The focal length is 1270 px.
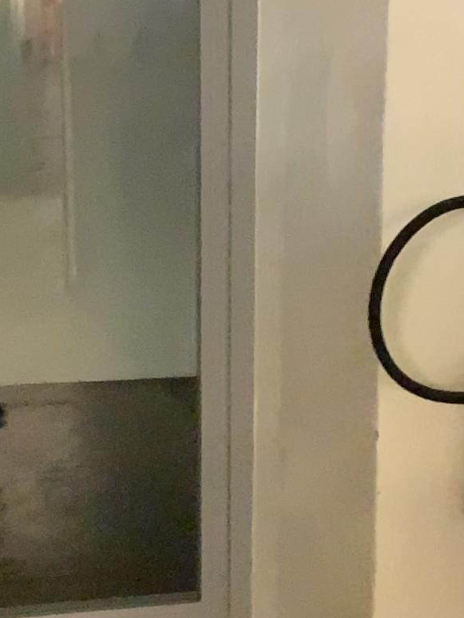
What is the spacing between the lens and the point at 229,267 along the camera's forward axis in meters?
2.60

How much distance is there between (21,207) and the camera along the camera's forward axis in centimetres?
468

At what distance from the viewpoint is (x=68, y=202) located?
4.71 meters

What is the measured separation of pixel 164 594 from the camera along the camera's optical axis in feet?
9.20

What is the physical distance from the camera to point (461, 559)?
1976 mm

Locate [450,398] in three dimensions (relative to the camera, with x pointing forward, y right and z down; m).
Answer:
(1.90, 0.32, 0.13)

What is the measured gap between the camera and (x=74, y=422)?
4.50 meters

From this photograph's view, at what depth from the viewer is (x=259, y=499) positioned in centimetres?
260

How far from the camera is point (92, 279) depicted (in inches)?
189

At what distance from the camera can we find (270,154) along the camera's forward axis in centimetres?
235
